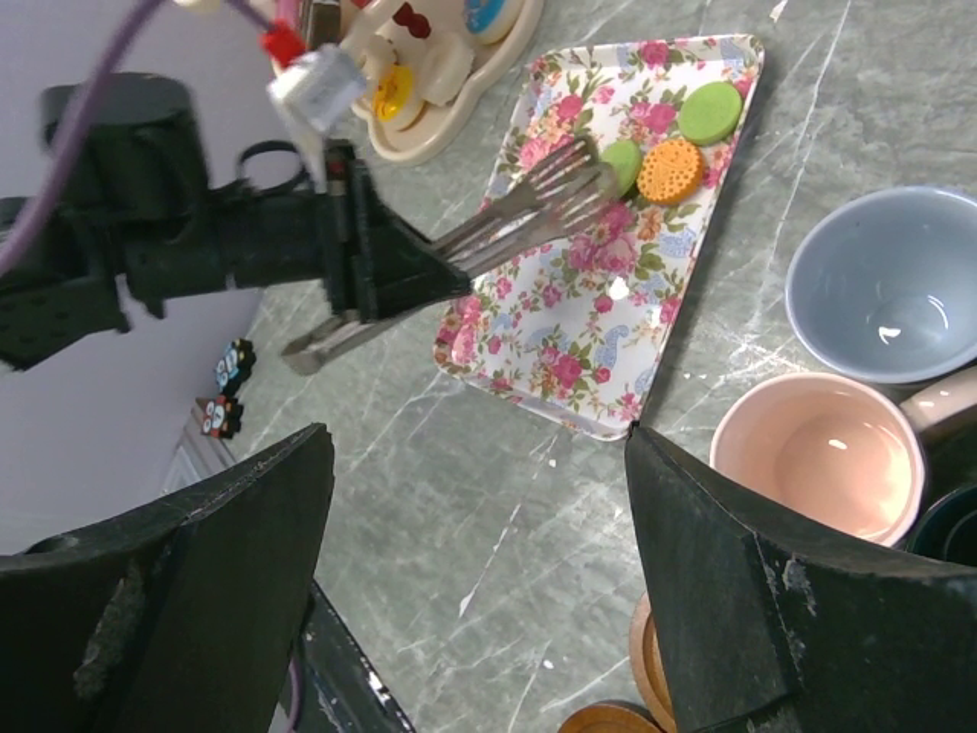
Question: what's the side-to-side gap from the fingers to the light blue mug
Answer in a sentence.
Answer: Relative to the jaws, the side-to-side position of the light blue mug is 19.3 centimeters right.

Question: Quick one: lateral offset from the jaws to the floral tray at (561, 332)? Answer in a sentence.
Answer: The left/right displacement of the floral tray relative to the tool tip is 5.1 centimeters right.

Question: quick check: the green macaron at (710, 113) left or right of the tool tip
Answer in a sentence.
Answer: To reach the green macaron at (710, 113), the hand has to go right.

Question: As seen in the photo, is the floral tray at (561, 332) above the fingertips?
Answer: Yes.

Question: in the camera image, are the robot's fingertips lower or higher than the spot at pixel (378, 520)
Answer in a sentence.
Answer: In the camera image, the robot's fingertips appear higher than the spot at pixel (378, 520).

